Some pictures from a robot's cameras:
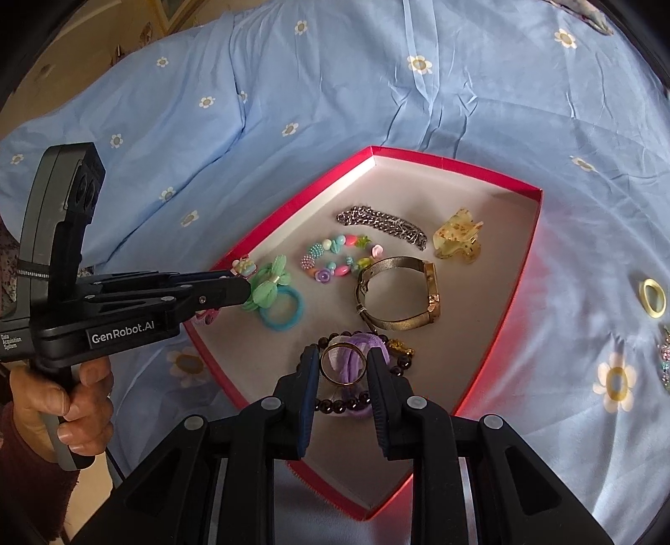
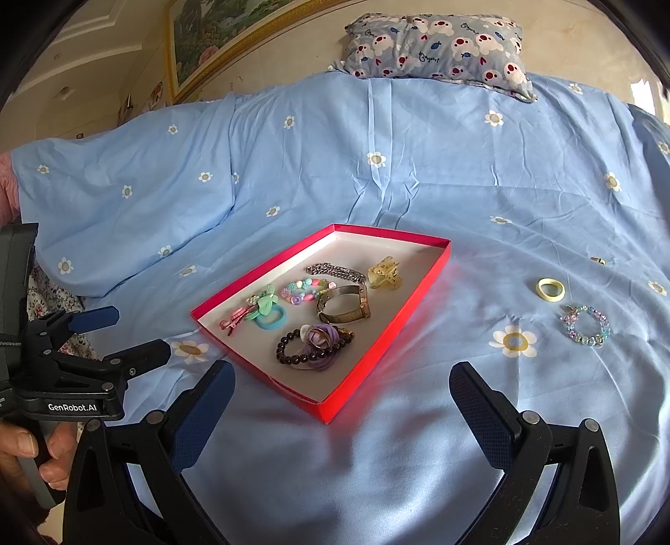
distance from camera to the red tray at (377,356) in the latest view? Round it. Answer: 20cm
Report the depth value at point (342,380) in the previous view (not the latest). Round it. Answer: 14cm
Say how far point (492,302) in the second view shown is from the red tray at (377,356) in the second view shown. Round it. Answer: 15cm
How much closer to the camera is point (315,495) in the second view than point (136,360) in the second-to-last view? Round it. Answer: 7cm
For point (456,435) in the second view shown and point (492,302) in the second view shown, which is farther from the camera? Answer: Point (492,302) in the second view shown
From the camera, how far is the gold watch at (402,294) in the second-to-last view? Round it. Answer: 18cm
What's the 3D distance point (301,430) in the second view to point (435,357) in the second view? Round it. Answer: 12cm
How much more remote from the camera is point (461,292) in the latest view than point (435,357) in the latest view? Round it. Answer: 8cm
